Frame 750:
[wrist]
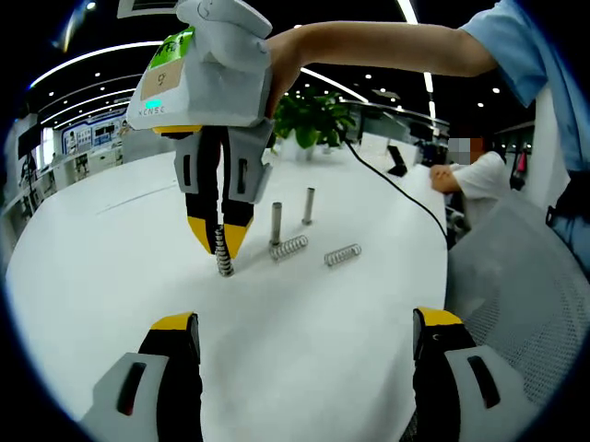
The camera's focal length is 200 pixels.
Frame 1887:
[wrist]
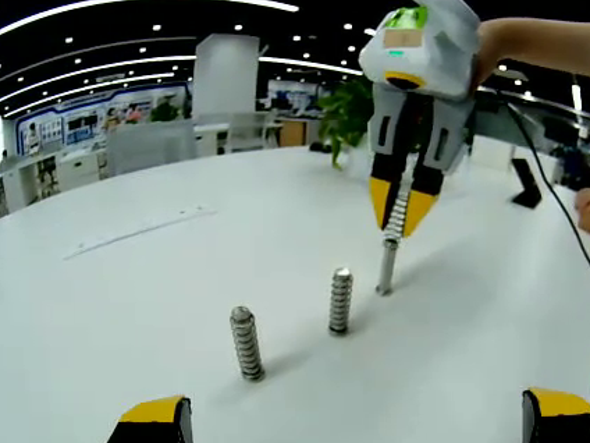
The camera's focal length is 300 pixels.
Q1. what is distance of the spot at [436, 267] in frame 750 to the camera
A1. 24.7 centimeters, roughly.

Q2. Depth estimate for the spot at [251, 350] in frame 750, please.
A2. The camera is 13.0 centimeters from the spot at [251, 350] in frame 750.

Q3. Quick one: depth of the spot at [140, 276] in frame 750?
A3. The spot at [140, 276] in frame 750 sits about 16.4 centimeters away.

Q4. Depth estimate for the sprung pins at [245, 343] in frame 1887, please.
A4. About 17.5 centimeters from the camera.

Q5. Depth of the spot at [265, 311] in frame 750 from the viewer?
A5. Around 16.7 centimeters.

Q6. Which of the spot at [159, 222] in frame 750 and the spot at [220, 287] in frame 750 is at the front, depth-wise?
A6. The nearer one is the spot at [220, 287] in frame 750.

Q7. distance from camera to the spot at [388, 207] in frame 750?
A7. 43.2 centimeters, roughly.

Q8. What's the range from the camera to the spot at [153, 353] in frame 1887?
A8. Maybe 20.8 centimeters.

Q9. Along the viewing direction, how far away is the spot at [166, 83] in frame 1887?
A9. I'd say 516.6 centimeters.

